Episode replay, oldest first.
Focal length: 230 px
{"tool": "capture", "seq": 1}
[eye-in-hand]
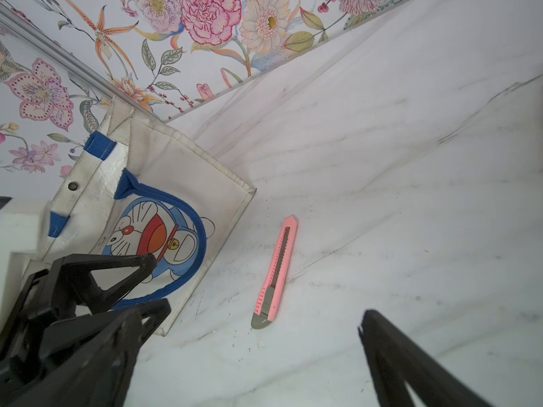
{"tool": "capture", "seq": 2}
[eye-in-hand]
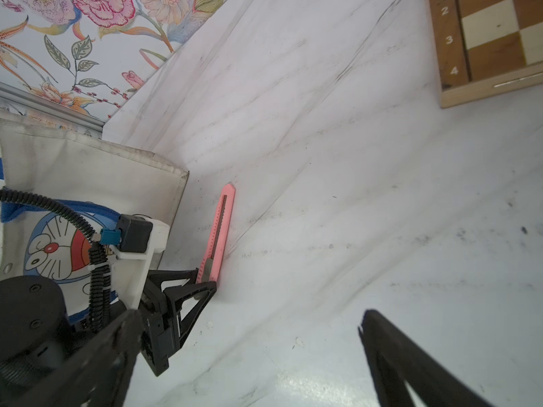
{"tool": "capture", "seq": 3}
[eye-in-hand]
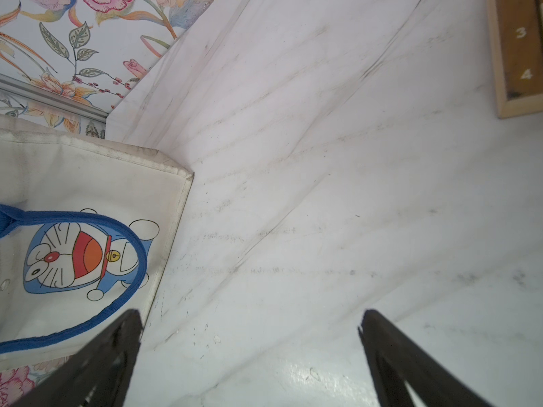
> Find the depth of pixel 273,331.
It's 258 mm away.
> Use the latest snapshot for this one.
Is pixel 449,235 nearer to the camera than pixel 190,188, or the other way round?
Pixel 449,235, I think.
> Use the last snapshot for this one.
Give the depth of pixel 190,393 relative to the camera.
It's about 322 mm away.
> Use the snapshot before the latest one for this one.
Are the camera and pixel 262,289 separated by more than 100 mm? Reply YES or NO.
YES.
